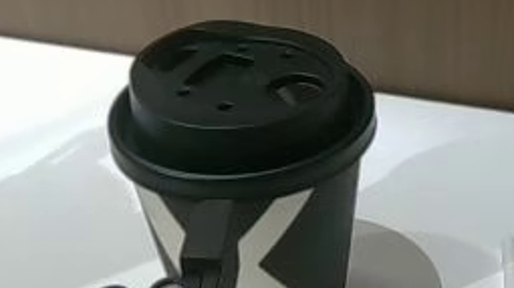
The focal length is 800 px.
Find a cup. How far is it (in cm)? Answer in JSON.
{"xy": [250, 115], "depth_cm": 24.9}
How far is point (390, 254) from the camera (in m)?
0.355
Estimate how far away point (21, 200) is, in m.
0.391
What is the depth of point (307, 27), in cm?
45.2
